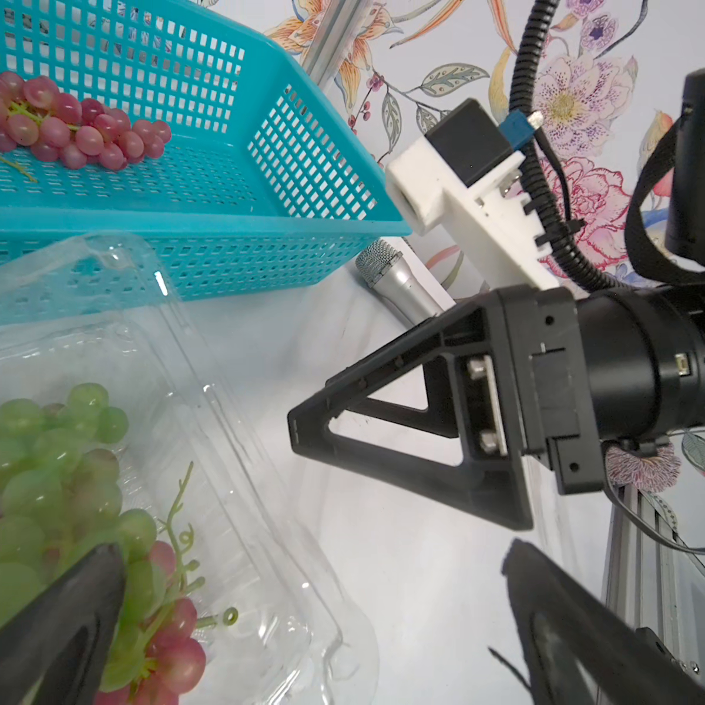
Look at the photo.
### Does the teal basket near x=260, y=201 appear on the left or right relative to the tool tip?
left

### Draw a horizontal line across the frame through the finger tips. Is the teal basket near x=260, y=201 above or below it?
above

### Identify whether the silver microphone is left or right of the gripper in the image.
right

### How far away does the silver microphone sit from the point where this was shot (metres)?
roughly 0.417 meters

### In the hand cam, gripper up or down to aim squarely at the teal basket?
up

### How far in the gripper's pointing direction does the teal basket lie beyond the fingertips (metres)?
roughly 0.374 meters

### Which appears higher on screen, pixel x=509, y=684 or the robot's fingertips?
the robot's fingertips

